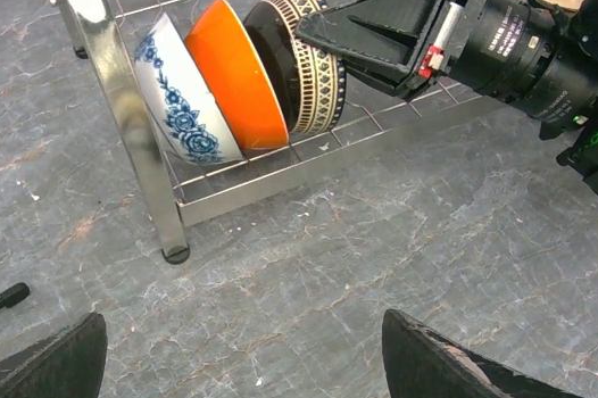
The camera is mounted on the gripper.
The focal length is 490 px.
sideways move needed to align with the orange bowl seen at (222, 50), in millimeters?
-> Left 14 mm
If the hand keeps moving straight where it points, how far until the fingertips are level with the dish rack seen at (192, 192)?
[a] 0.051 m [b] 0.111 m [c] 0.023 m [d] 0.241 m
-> d
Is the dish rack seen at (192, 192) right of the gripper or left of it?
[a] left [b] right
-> a
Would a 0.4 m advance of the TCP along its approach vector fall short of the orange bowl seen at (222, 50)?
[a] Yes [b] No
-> b
